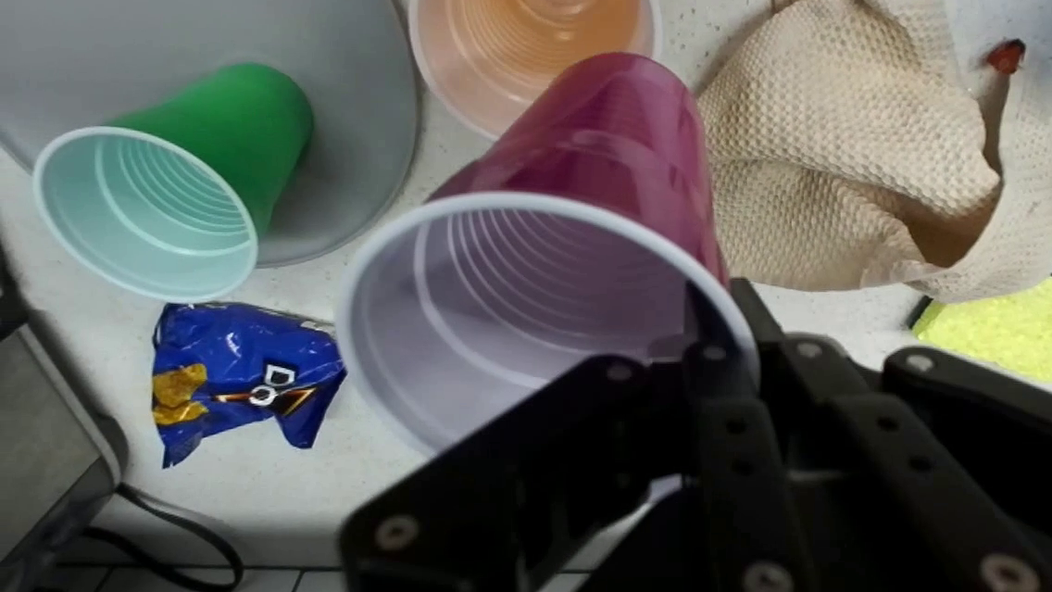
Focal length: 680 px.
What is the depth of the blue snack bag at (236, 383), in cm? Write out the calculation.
True span ≈ 12.8 cm
Edge pixels: (153, 386), (341, 381)
Apparent span = √((341 - 153)² + (386 - 381)²) = 188 px
Distance from the camera = focal length · true span / apparent span = 680 · 12.8 / 188 = 46.3 cm
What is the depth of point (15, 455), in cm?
47.2
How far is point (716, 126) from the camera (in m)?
0.36
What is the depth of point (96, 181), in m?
0.31
